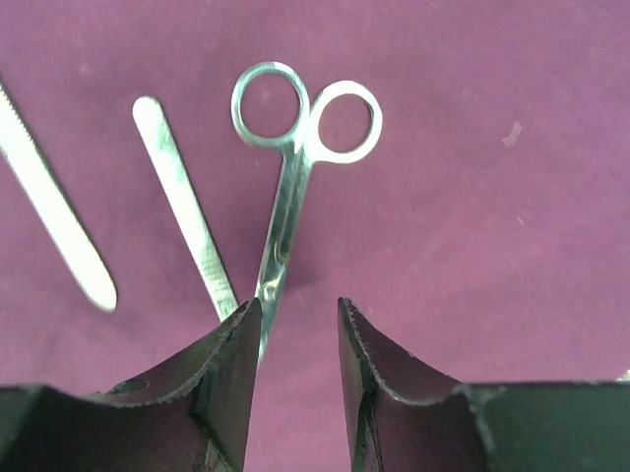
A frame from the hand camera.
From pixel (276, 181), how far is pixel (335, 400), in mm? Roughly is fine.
128mm
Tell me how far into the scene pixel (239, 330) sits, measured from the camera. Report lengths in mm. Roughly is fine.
107mm
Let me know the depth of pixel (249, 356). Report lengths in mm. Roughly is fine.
114mm
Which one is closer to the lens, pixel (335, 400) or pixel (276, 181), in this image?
pixel (276, 181)
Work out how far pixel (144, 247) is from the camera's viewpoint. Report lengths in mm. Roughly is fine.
146mm
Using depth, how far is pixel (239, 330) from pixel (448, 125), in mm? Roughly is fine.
105mm
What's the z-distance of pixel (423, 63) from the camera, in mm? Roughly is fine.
131mm
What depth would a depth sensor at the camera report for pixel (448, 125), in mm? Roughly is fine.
144mm
